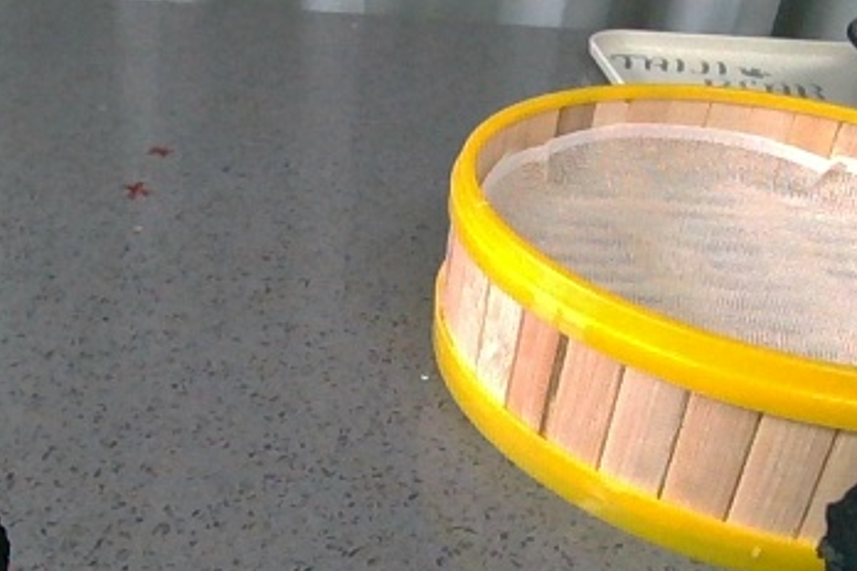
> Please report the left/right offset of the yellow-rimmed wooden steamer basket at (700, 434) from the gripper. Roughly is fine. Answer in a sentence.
The off-center distance of the yellow-rimmed wooden steamer basket at (700, 434) from the gripper centerline is 4 in right.
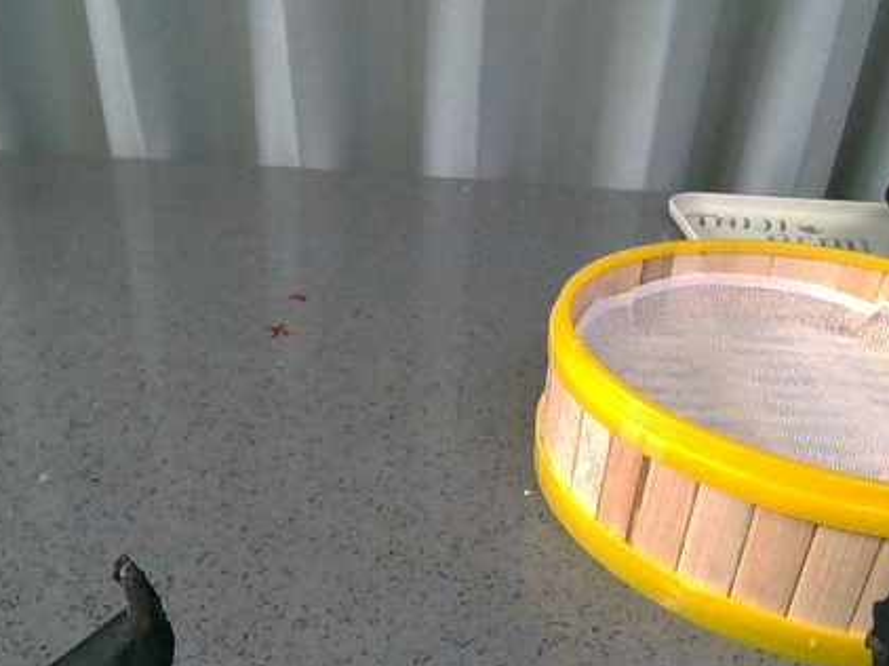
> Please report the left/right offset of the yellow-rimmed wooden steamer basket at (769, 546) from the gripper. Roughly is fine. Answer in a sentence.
The off-center distance of the yellow-rimmed wooden steamer basket at (769, 546) from the gripper centerline is 4 in right.
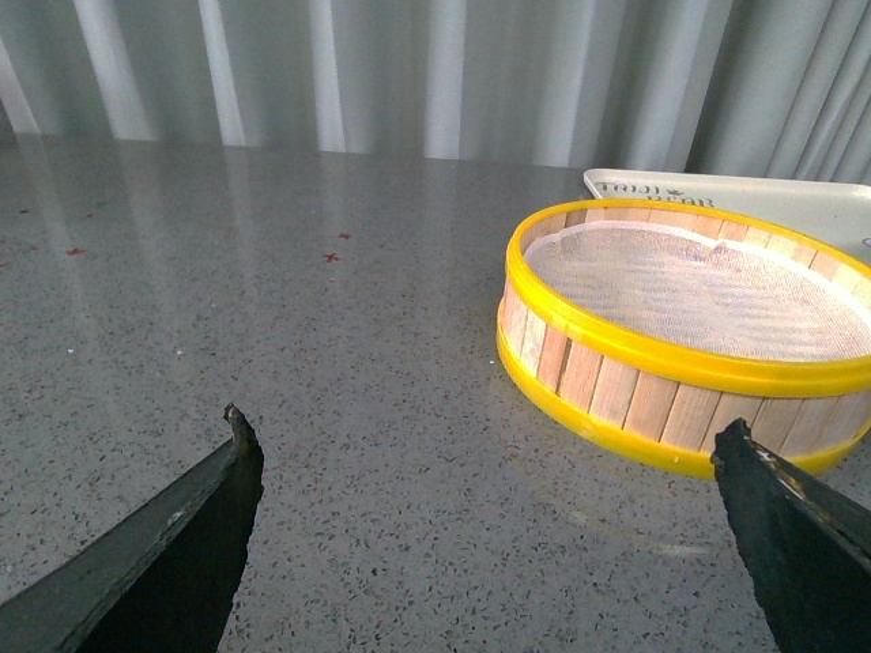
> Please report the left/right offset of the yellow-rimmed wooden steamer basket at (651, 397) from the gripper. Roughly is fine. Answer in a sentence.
The off-center distance of the yellow-rimmed wooden steamer basket at (651, 397) from the gripper centerline is 4 in right.
